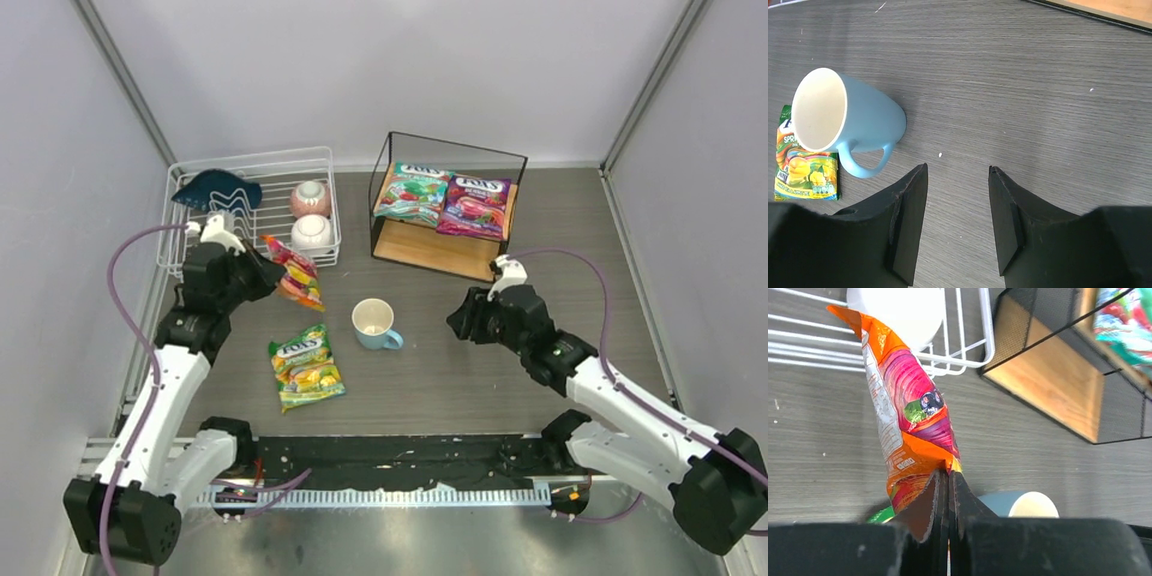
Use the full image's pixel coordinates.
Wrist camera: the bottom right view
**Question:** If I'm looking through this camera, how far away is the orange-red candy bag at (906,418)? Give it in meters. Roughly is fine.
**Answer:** It's 0.14 m away.

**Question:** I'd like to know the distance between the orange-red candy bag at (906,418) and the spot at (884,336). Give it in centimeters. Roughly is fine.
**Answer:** About 5 cm, straight-line.

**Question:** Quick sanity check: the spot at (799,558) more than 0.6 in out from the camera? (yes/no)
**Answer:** yes

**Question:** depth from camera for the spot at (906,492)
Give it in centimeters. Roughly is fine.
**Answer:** Its depth is about 15 cm.

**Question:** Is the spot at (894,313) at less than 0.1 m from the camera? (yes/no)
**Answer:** no

